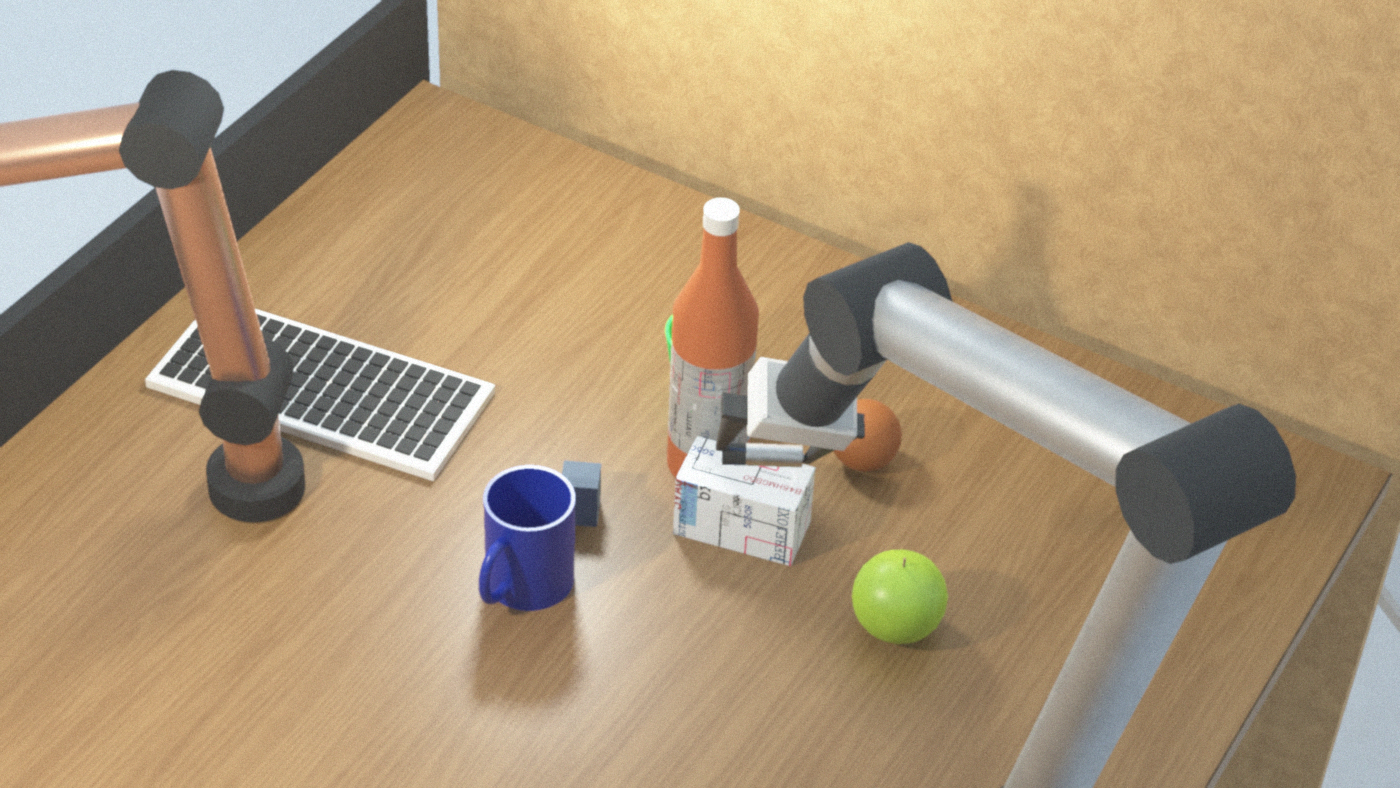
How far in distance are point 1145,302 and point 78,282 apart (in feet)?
3.34

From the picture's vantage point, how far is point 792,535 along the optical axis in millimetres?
2421

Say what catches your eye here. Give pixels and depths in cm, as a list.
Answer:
- box (742,504): 241.6 cm
- bottle (710,337): 238.7 cm

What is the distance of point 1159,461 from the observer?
164.9 centimetres

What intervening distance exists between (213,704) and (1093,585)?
2.553 feet

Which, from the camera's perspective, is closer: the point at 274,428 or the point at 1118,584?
the point at 1118,584

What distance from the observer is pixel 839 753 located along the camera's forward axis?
90.33 inches

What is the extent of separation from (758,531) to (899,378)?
28.1cm

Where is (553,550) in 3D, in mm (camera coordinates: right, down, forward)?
(-126, 134, 2355)

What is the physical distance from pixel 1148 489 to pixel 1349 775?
197.7 centimetres

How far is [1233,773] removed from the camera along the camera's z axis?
301.1 centimetres

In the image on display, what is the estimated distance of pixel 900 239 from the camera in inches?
110.23

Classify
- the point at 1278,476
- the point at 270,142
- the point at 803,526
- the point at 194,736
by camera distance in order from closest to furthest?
the point at 1278,476
the point at 194,736
the point at 803,526
the point at 270,142

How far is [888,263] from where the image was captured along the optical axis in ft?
6.47

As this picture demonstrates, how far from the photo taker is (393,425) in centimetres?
253.6

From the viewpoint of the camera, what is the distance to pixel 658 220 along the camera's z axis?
279.3 cm

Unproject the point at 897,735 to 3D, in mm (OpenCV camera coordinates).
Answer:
(166, 288, 2311)

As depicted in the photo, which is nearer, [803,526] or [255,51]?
[803,526]
